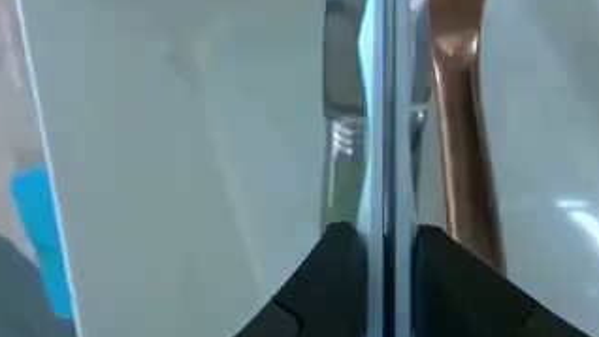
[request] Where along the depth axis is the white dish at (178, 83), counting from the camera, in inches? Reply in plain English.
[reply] Seen from the camera, the white dish at (178, 83) lies at a depth of 8.2 inches.
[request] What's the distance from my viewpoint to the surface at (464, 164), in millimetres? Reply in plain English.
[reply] In this image, the depth of the surface at (464, 164) is roughly 164 millimetres.
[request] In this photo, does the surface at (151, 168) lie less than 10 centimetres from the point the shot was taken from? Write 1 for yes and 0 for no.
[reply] 0
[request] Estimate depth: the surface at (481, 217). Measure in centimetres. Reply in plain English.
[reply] From the lens, the surface at (481, 217) is about 16.5 centimetres away.
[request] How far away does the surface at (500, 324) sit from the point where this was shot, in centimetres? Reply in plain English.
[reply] From where the picture was taken, the surface at (500, 324) is about 6.9 centimetres away.
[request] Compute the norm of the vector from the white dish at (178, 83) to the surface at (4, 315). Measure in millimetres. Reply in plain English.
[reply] Measured in 3D, the distance from the white dish at (178, 83) to the surface at (4, 315) is 91 millimetres.
